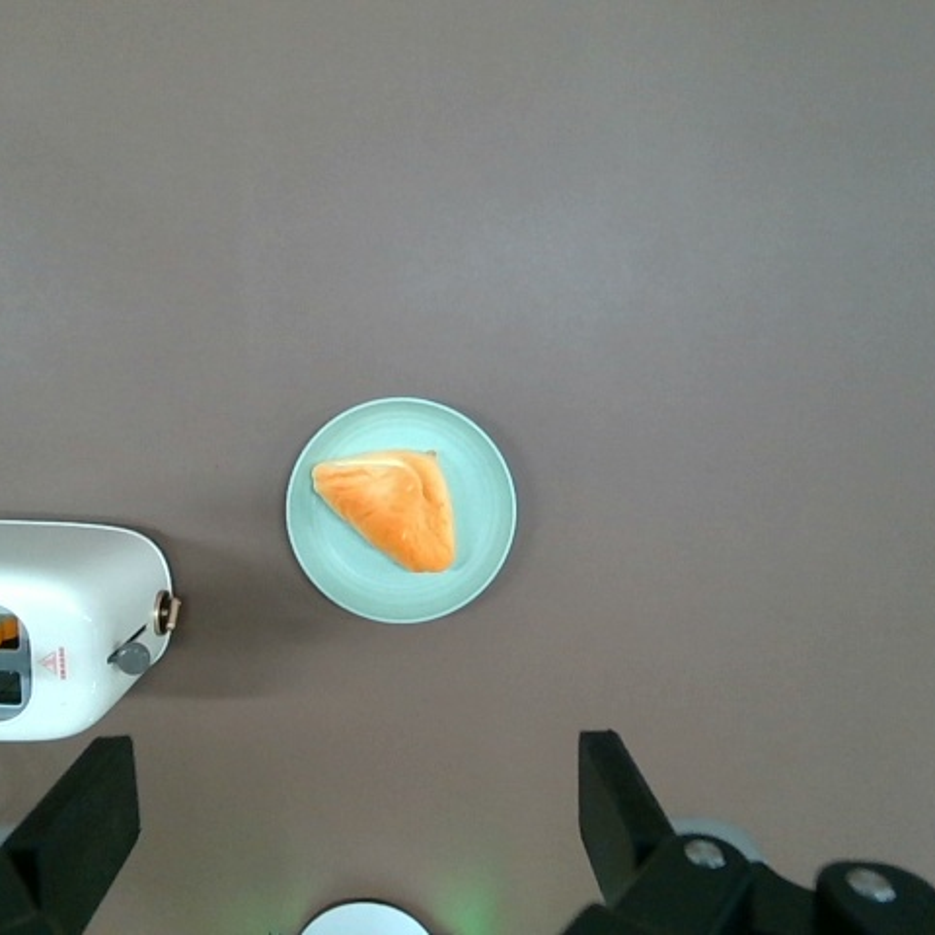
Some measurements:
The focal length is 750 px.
Query: Is the plate at (345, 565)'s width under 10 centimetres? Return a boolean.
Result: false
Query: From this vantage point, how far off is the toaster at (84, 589)? Say it as you would aloud.
Result: fifty-four centimetres
Query: How far does the plate at (345, 565) lie from the point of view of this shot? Say it as you would aloud.
Result: sixty-eight centimetres
Query: The plate at (345, 565) to the toaster at (84, 589), how far? Say it as you would aloud.
Result: twenty-two centimetres
